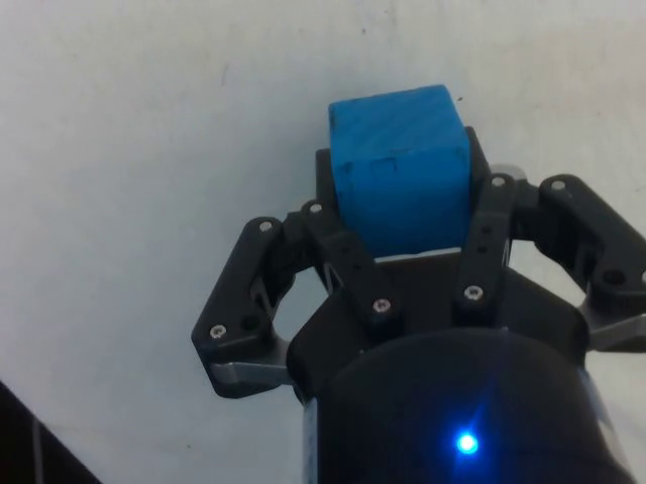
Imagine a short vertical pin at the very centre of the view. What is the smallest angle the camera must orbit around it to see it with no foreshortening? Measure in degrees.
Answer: 51
